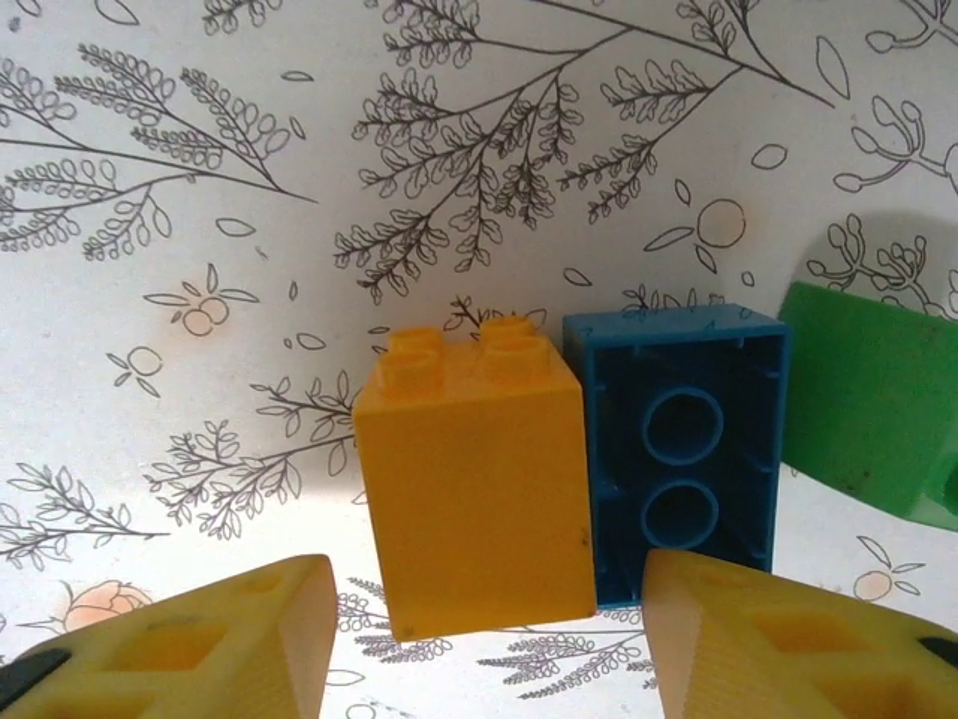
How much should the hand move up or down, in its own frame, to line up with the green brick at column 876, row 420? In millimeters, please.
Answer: Move 23 mm up.
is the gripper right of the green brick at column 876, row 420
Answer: nope
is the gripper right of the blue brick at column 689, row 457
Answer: nope
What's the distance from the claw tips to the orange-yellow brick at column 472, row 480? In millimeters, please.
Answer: Approximately 22 mm.
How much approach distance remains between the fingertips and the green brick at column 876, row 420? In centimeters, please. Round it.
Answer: I'd say 1 cm.
